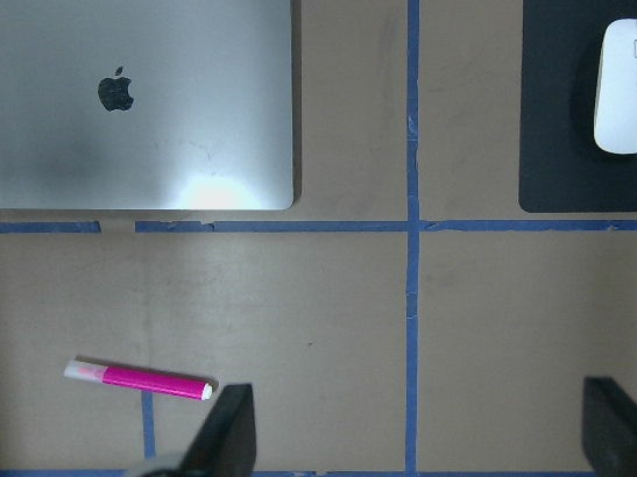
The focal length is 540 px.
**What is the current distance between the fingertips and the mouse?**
37.1 cm.

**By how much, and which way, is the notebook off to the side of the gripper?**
Left 20.7 cm.

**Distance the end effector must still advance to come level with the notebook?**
31.5 cm.

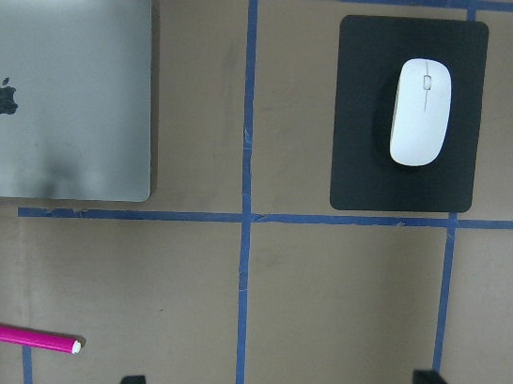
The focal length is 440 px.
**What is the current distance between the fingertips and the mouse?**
38.5 cm.

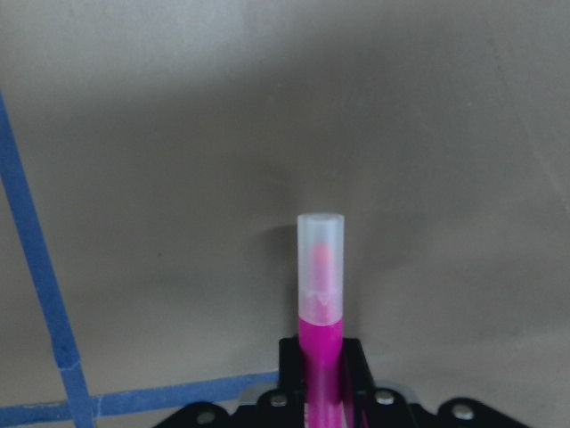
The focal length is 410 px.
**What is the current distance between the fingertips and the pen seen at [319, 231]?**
5.7 cm.

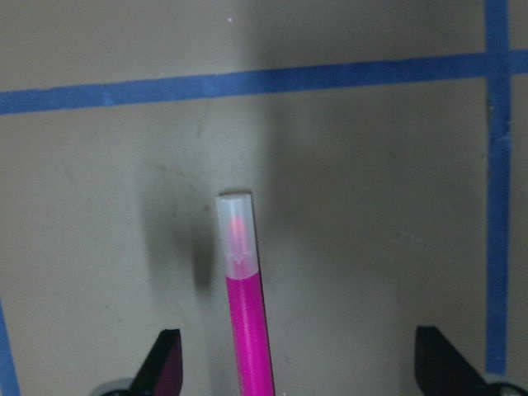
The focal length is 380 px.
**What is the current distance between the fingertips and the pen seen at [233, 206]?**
6.0 cm.

